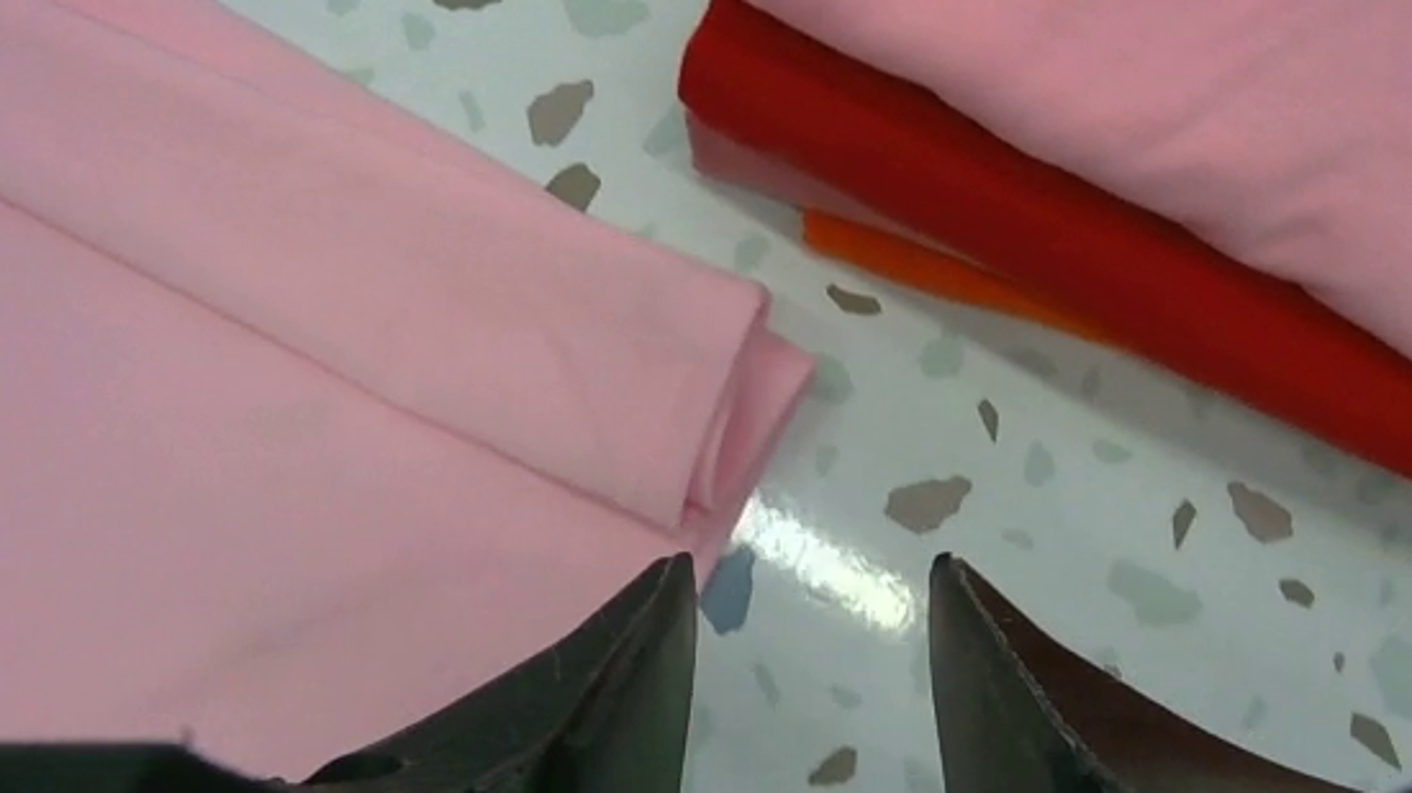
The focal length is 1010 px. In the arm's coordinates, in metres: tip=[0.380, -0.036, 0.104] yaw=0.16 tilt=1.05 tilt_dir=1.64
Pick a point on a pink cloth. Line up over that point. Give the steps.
Pink cloth: at (342, 414)
Going straight down, the gripper lands at: (751, 603)
Gap right in the picture ≈ -0.095 m
Gap up in the picture ≈ 0.043 m
Picture right, in the arm's axes = (cos(yaw), sin(yaw)) = (cos(0.16), sin(0.16)) = (0.987, 0.159)
Picture up, in the arm's axes = (-sin(yaw), cos(yaw)) = (-0.159, 0.987)
Move = gap right × picture right + gap up × picture up = -0.095 × (0.987, 0.159) + 0.043 × (-0.159, 0.987) = (-0.101, 0.027) m
New position = tip + move = (0.380, -0.036) + (-0.101, 0.027) = (0.279, -0.009) m
Length of the move = √((-0.101)² + 0.027²) = 0.105 m
Lined up before moving (within 0.02 m)? 0.105 ≥ 0.02, so no
